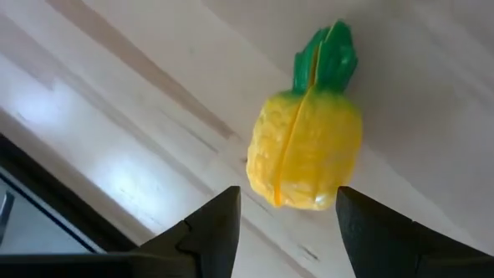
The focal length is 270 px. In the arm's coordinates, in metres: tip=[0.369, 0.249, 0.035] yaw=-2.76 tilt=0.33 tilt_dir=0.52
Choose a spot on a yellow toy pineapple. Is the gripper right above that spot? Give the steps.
Yellow toy pineapple: pixel (307, 133)
Spot straight below the gripper: (296, 196)
Gap right in the image ≈ 0.002 m
Gap up in the image ≈ 0.026 m
Image right, in the arm's axes = (cos(yaw), sin(yaw)) = (cos(-2.76), sin(-2.76)) = (-0.928, -0.372)
Image up, in the arm's axes = (-sin(yaw), cos(yaw)) = (0.372, -0.928)
Move = gap right · image right + gap up · image up = 0.002 · (-0.928, -0.372) + 0.026 · (0.372, -0.928) = (0.008, -0.025) m
Target = tip + move = (0.369, 0.249) + (0.008, -0.025) = (0.377, 0.224) m
Length of the move = √(0.008² + (-0.025)²) = 0.026 m
Lined up (within 0.02 m)? 0.026 ≥ 0.02, so no
